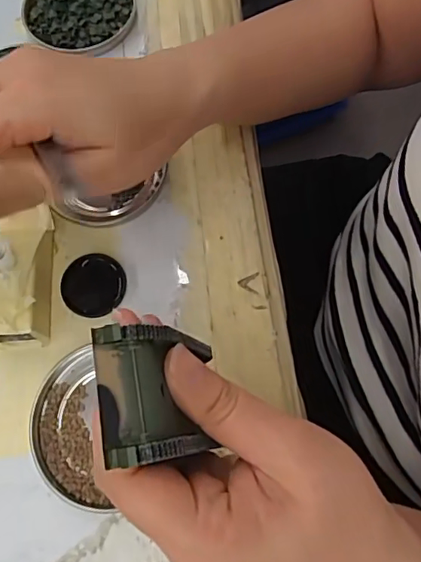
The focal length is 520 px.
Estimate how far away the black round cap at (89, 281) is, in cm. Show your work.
Edge pixels: (60, 284), (127, 284)
Actual size ≈ 3.8 cm
Size in pixels = 127 − 60 = 67 px
Distance from the camera = focal length × actual size ÷ size in pixels = 520 × 3.8 ÷ 67 = 29.5 cm
